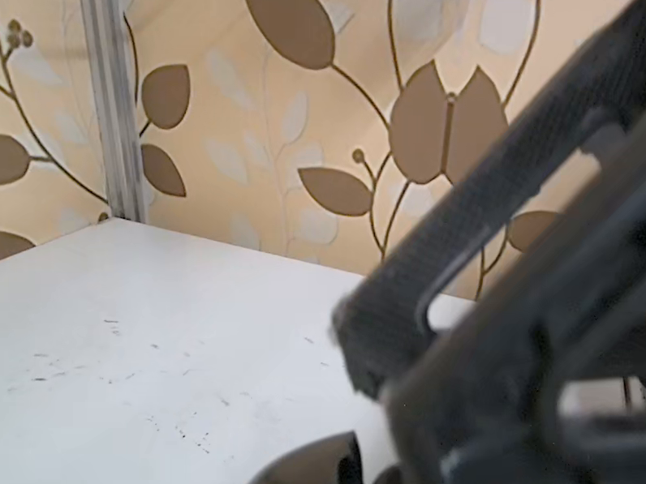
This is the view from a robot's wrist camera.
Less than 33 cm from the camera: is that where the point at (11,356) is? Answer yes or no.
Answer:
no
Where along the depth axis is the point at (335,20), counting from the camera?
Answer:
69.0 cm
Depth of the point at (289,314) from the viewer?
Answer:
59.4 cm
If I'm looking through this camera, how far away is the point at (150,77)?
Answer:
82.8 cm
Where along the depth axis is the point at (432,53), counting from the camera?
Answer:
64.9 cm
